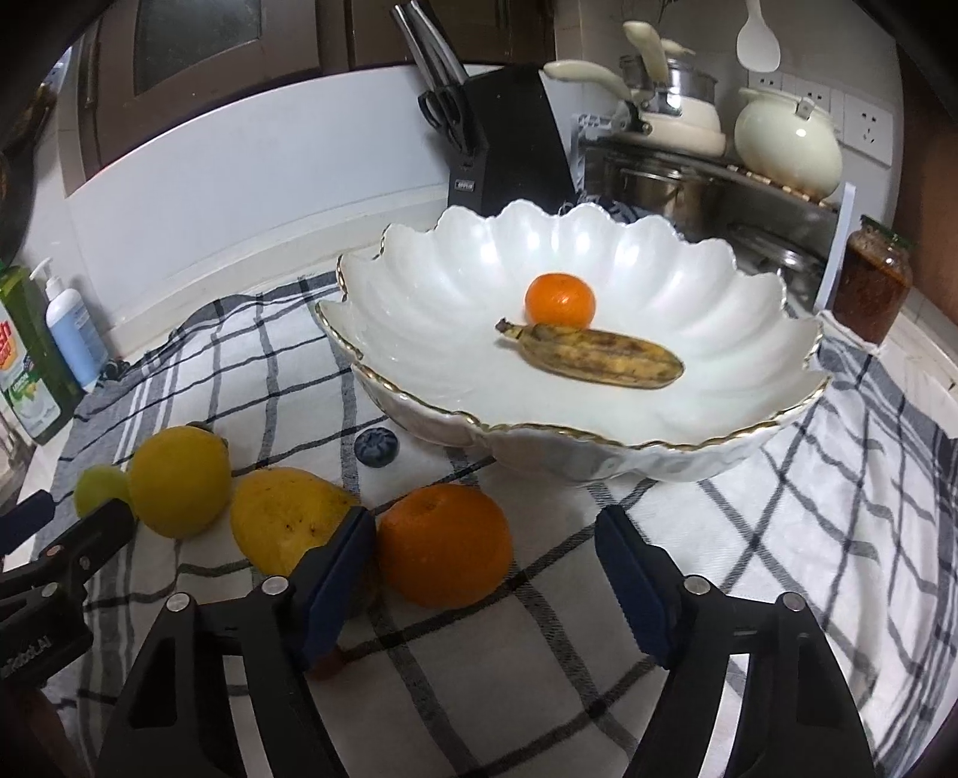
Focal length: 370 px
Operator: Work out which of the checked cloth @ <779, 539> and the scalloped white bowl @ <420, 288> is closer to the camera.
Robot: The checked cloth.
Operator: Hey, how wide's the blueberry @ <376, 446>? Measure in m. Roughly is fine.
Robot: Around 0.02 meters.
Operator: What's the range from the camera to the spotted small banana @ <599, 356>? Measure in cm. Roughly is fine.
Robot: Around 19 centimeters.
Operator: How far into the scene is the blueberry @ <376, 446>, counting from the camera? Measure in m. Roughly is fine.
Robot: Around 0.17 meters.
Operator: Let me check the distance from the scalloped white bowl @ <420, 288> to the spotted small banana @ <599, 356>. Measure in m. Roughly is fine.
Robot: Around 0.14 meters.
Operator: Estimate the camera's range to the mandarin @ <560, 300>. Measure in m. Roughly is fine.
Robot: Around 0.22 meters.
